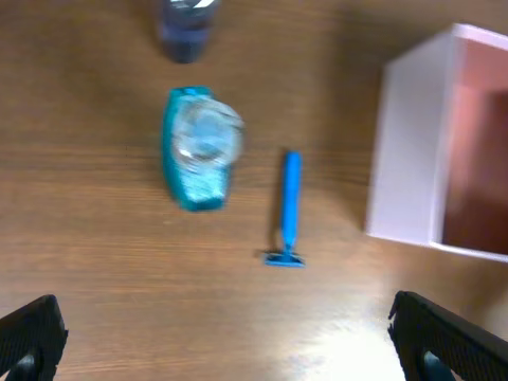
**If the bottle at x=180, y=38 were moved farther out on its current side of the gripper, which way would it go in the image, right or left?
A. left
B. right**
A. left

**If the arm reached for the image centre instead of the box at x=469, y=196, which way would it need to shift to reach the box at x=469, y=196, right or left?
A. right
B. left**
A. right

